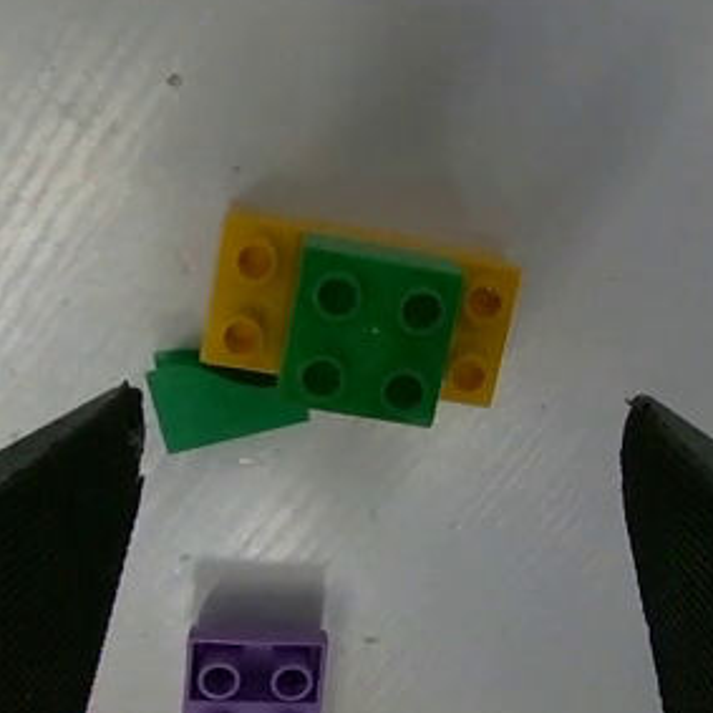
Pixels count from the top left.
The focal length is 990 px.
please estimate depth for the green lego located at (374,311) ~0.189 m
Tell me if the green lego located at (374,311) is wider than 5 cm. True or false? false
